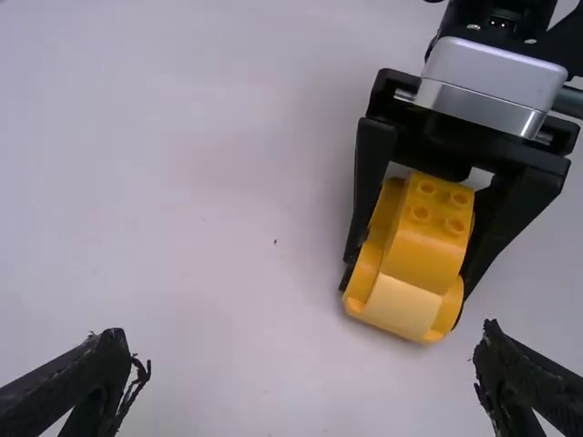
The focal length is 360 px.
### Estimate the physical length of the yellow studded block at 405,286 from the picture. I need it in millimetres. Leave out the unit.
81

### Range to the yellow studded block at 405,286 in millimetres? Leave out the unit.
170

